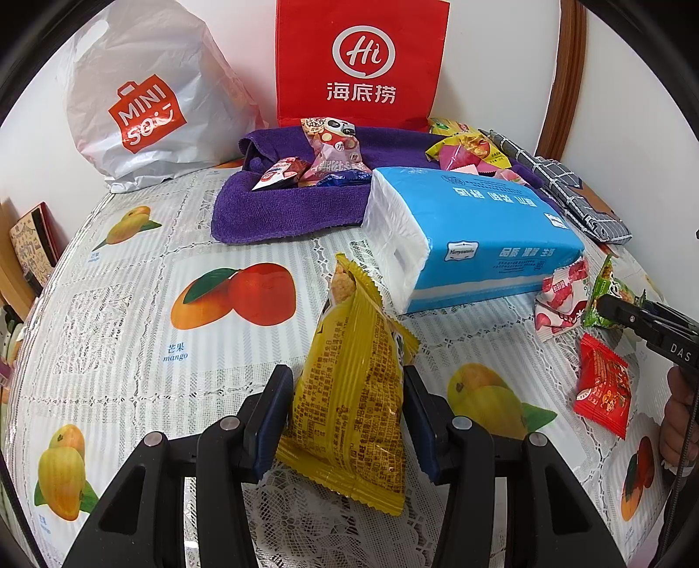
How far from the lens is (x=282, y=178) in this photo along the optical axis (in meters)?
0.18

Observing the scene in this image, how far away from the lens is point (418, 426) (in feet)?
0.27

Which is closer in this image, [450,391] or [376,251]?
[450,391]

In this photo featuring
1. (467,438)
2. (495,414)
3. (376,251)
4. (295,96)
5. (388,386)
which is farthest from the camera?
(295,96)

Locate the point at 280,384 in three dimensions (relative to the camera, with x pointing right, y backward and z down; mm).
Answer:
(-24, -95, 30)

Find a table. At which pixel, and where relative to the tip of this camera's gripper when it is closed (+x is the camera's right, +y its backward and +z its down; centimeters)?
[131,385], offset (-11.8, 2.1, 1.0)

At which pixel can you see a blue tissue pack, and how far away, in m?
(472, 236), 0.119 m

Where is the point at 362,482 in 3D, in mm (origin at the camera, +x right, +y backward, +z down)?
(6, -80, 64)

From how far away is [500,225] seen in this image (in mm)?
127

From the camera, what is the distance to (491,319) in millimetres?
158

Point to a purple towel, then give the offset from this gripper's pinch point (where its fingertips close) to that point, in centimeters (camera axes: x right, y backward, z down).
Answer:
(284,210), offset (-4.1, -4.2, -9.8)

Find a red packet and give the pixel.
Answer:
(605,389)

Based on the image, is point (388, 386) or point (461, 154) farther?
point (461, 154)

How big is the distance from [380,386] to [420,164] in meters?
0.32

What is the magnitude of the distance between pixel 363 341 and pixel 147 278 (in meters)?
0.17

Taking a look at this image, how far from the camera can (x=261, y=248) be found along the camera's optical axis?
0.607 ft

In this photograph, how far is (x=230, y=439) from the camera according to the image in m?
0.07

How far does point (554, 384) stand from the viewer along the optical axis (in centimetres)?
12.7

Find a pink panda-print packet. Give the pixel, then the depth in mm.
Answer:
(334, 149), 226 mm

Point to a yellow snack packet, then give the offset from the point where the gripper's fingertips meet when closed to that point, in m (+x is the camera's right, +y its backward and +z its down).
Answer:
(354, 393), offset (0.003, 0.042, -0.004)

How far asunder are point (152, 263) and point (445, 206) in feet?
0.69

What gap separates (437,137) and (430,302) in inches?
13.06

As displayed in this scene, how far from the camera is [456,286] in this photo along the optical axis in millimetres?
141
